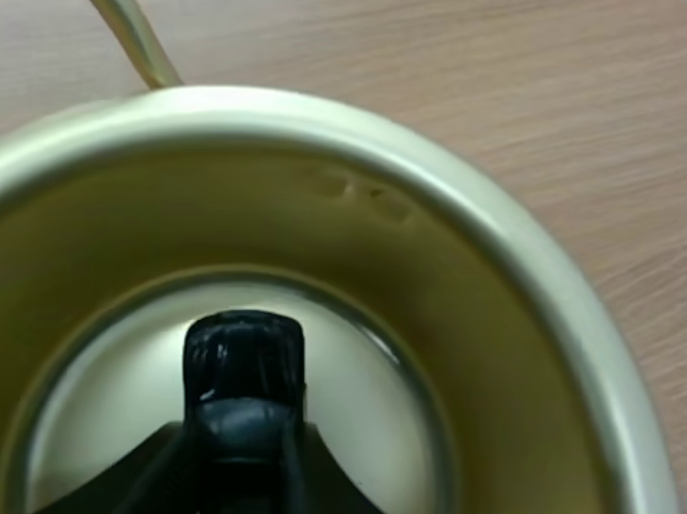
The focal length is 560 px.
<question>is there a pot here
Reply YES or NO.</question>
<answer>YES</answer>
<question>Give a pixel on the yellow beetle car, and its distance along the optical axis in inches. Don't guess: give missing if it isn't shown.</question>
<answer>missing</answer>
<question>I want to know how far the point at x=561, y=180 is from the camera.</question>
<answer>7.9 inches</answer>
